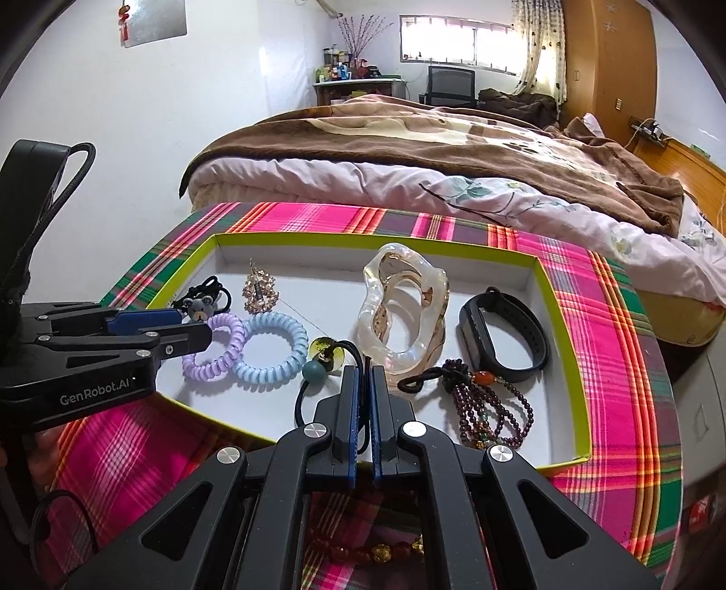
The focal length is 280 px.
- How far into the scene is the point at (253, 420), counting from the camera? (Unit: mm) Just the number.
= 140
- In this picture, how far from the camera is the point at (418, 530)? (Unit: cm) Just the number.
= 9.7
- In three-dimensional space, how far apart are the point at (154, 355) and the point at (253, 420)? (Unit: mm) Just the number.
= 66
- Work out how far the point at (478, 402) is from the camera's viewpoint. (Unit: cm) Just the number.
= 13.1
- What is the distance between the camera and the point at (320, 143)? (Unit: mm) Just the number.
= 669
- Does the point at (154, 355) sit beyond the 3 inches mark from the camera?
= Yep.
